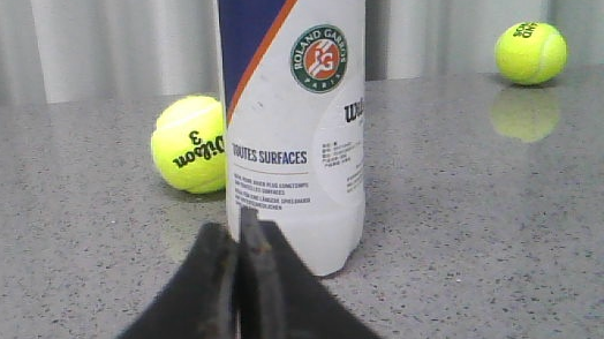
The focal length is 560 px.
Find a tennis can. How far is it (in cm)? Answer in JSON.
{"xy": [291, 63], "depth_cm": 24.9}
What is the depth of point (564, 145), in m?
0.44
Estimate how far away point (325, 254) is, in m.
0.28
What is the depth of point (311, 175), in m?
0.27
